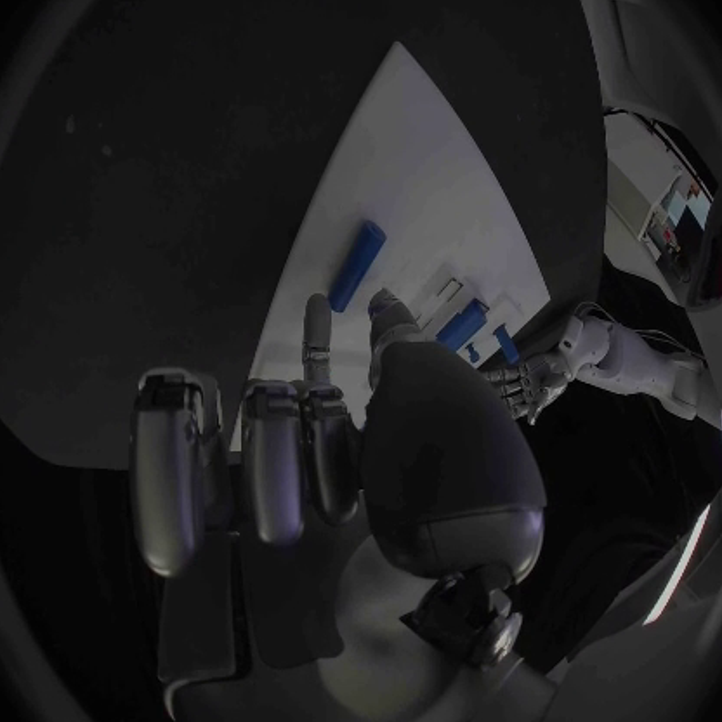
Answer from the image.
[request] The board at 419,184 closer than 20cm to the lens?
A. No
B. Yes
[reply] B
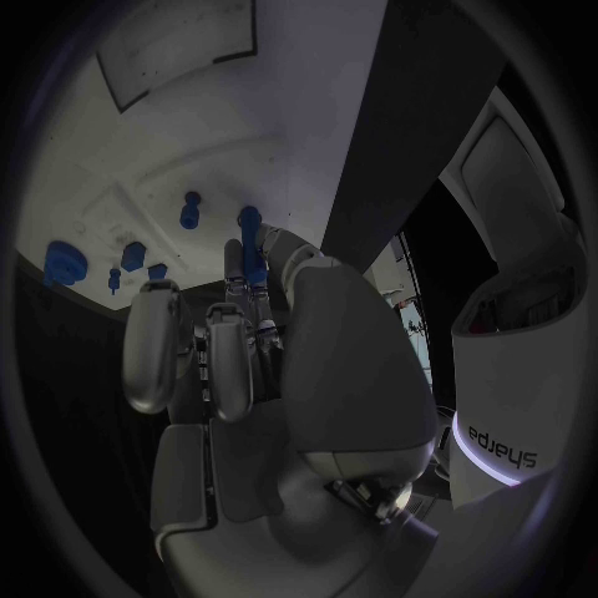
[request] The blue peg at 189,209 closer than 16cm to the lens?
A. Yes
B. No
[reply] A
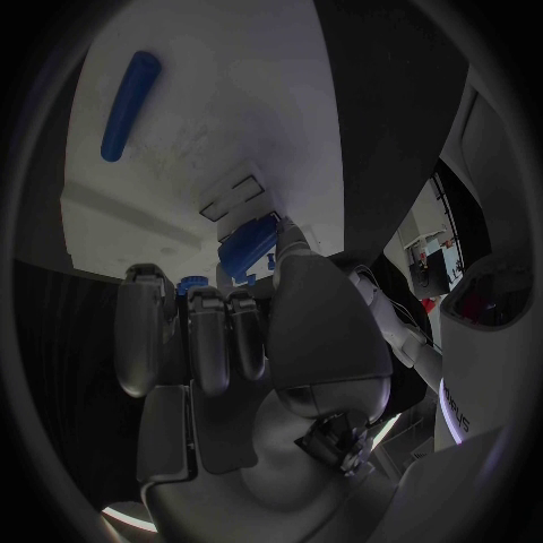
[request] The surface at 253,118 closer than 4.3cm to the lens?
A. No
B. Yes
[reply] A
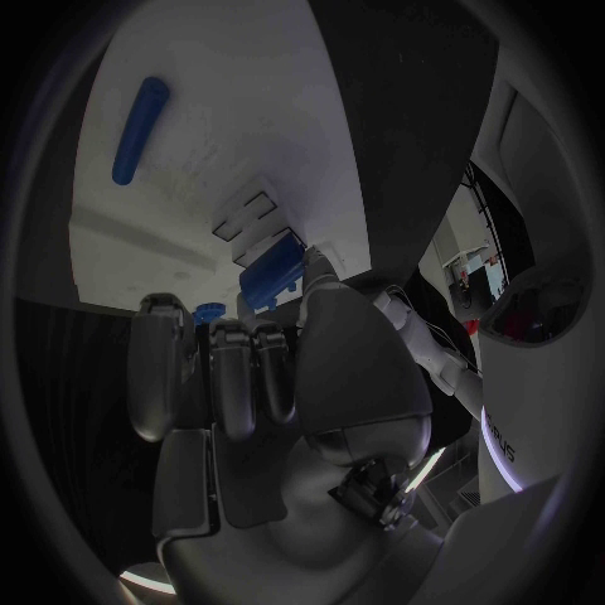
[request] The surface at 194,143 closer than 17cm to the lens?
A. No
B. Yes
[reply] B
